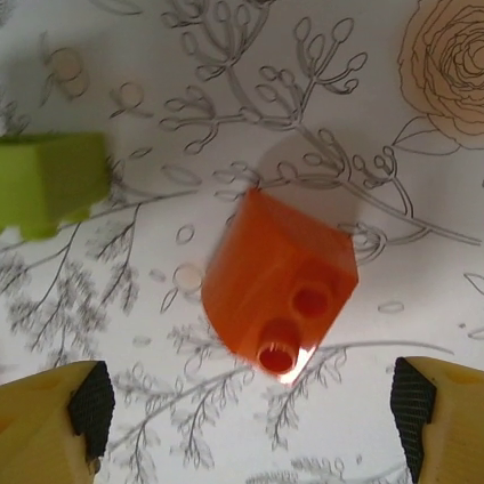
(1) My fingers vs the orange lego at pixel column 281, row 279: how far apart, left to right (cm)? Number only. Count right as positive.
Solution: 0.6
(2) Distance between end-effector fingertips and the green lego at pixel column 32, row 182 (cm)? Number only.
Solution: 6.4
(3) In the eye-in-hand camera, how far vertically is the orange lego at pixel column 281, row 279 from the gripper's approach line (cm)? Number only. Positive means down.
Solution: -1.7
(4) How far is it, along the gripper's heading, from the fingertips to the orange lego at pixel column 281, row 279 (cm)? Number only.
Solution: 1.2
